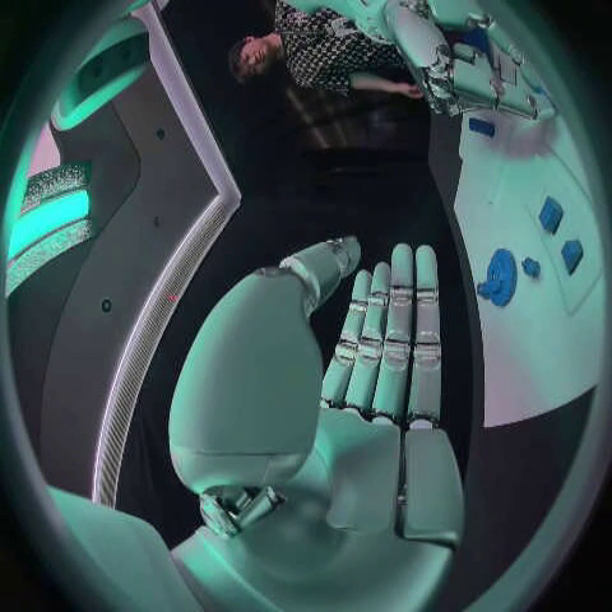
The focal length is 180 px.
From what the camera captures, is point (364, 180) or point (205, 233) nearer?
point (364, 180)

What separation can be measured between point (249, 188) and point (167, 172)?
0.853 m

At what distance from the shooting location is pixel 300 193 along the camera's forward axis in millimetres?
1221

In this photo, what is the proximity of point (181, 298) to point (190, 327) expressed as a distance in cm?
35.9

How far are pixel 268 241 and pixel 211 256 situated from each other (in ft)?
2.150

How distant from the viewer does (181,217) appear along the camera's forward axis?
4.033 ft

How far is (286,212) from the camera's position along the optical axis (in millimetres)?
1215

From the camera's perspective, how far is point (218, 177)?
1428mm

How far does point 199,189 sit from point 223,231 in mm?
419

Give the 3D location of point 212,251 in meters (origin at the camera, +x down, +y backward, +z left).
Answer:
(-0.395, -1.434, 0.891)

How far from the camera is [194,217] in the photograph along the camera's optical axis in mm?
1327

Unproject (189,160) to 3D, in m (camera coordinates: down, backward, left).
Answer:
(-1.065, -1.145, 1.086)

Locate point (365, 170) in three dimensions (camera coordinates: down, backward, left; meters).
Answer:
(-0.750, -1.017, -0.402)

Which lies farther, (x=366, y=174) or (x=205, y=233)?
(x=205, y=233)

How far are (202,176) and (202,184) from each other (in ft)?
0.204

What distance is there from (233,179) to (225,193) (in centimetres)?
18.5

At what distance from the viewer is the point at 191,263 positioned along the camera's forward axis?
1.370m

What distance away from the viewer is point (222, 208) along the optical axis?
5.041 feet

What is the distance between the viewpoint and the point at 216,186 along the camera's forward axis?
4.702 feet

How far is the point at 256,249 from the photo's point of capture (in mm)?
1179
